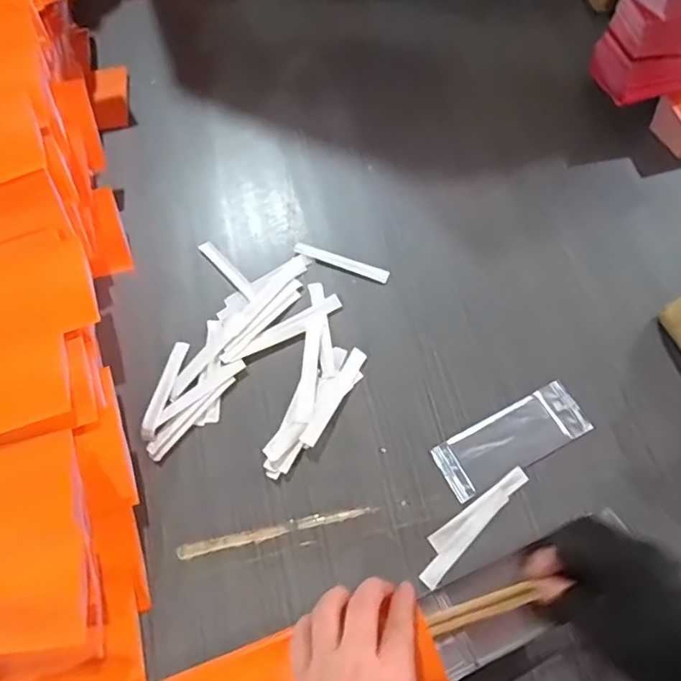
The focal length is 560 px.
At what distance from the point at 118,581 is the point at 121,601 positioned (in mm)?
14

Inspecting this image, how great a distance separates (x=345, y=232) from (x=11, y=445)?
335 mm

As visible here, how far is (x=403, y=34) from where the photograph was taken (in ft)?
2.01

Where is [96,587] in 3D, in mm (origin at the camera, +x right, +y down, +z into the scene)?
(-176, 178, 404)

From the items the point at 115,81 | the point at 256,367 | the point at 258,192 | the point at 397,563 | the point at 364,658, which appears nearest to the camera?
the point at 364,658

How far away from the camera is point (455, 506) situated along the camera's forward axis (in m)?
0.43

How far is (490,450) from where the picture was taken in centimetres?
44.9

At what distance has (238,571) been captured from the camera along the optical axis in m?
0.42

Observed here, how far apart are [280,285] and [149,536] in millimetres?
236

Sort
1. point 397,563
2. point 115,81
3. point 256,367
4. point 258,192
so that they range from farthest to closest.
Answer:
1. point 115,81
2. point 258,192
3. point 256,367
4. point 397,563

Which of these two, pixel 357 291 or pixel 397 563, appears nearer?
pixel 397 563

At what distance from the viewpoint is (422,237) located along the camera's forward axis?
52.0 centimetres

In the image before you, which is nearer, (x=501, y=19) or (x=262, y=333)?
(x=262, y=333)

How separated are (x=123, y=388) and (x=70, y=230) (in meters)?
0.14

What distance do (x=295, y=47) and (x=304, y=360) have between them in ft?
1.23

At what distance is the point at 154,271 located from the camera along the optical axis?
52.3 cm

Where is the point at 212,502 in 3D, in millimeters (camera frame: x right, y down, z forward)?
(-101, 129, 443)

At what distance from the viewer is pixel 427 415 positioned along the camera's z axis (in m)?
0.46

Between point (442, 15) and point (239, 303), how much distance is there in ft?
1.30

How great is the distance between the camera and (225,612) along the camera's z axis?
1.349 feet

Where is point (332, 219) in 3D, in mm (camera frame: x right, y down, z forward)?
(-7, -117, 538)

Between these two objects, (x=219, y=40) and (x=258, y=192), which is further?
(x=219, y=40)

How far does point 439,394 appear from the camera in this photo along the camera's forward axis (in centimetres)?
46.8
